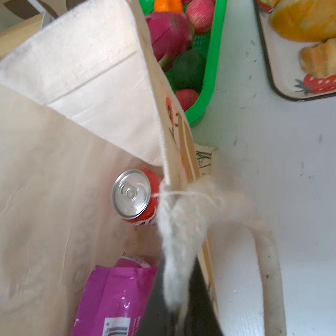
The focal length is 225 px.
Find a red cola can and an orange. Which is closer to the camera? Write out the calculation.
Red cola can: at (134, 197), depth ≈ 24.8 cm
Orange: at (167, 2), depth ≈ 43.1 cm
Comparison: 24.8 < 43.1
Closer: red cola can
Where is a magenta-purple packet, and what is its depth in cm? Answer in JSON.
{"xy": [116, 292], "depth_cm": 20.4}
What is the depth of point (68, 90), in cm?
15.5
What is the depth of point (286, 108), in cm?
34.3
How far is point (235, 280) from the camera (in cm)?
29.8
